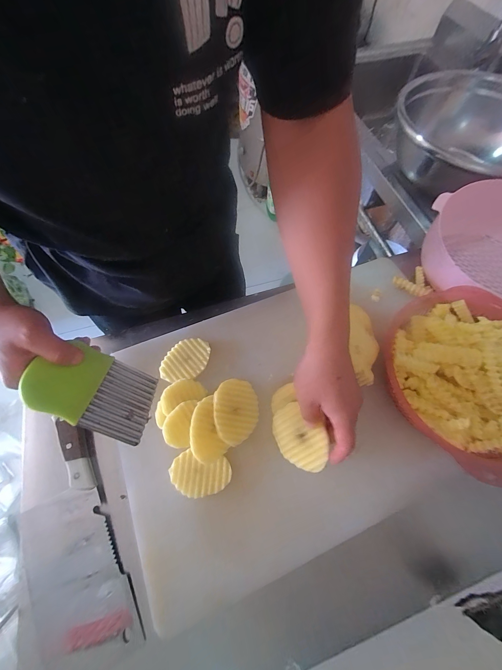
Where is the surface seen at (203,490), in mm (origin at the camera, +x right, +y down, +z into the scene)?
(-62, 202, 343)

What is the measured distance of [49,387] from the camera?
0.885 feet

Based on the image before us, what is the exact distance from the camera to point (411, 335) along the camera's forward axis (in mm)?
400

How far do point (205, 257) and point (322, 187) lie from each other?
237 mm

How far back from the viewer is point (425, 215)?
2.007 feet

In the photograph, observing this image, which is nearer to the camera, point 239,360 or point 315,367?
point 315,367

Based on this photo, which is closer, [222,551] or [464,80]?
[222,551]

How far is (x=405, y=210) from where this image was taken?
0.64 metres

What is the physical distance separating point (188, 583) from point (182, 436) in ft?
0.55

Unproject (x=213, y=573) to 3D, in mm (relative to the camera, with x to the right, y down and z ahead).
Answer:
(-47, 299, 329)

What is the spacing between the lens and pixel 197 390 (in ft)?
1.29

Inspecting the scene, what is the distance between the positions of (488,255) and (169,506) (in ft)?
2.47

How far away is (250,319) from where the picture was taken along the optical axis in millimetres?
441

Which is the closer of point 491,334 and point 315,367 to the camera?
point 315,367

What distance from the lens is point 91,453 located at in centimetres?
38.4

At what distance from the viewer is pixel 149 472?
1.194 feet

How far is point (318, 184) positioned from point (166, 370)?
32.0 cm

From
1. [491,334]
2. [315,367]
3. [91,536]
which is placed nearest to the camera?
[315,367]

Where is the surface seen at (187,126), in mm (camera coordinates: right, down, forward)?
(-87, -287, 363)

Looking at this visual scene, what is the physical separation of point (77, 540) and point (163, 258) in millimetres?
399

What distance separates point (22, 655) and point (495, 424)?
61.8 cm

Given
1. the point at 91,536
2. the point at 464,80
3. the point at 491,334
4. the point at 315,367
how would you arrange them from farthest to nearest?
the point at 464,80 → the point at 491,334 → the point at 91,536 → the point at 315,367

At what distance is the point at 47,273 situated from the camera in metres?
0.40
